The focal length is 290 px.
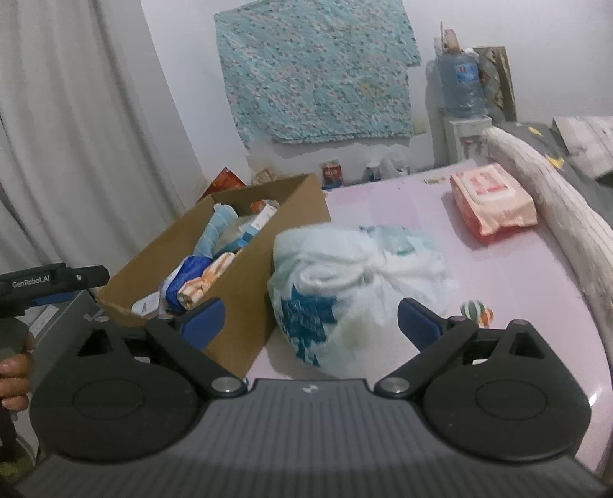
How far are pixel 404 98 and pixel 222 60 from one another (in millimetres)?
1342

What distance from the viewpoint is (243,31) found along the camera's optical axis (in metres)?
1.64

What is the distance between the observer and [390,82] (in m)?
1.57

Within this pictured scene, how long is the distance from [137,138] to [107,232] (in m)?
0.66

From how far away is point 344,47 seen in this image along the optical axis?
1536mm

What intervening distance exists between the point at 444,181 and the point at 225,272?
1.637 feet

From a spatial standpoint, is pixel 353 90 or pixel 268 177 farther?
pixel 268 177

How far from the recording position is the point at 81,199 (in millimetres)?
1165

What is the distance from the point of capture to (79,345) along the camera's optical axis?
63 mm

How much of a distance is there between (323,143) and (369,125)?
0.35 metres

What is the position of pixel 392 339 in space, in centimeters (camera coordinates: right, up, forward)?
(6.8, -8.2, 22.8)

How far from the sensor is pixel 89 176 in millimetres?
1214

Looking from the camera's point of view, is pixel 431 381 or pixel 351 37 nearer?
pixel 431 381

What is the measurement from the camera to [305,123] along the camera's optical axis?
1860mm

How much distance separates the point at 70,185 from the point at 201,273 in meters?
1.26

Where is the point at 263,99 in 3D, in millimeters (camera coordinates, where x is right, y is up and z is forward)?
(-335, 1014, 1851)

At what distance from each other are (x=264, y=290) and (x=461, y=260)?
269 millimetres

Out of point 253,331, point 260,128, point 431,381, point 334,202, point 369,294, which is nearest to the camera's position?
point 431,381

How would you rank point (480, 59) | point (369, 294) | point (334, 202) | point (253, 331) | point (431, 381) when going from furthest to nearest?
point (480, 59), point (334, 202), point (253, 331), point (369, 294), point (431, 381)

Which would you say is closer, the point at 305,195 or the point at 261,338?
the point at 261,338

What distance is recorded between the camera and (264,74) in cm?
176.3

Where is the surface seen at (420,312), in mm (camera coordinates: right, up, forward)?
(47, -30, 115)

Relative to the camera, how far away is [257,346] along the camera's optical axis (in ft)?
1.12
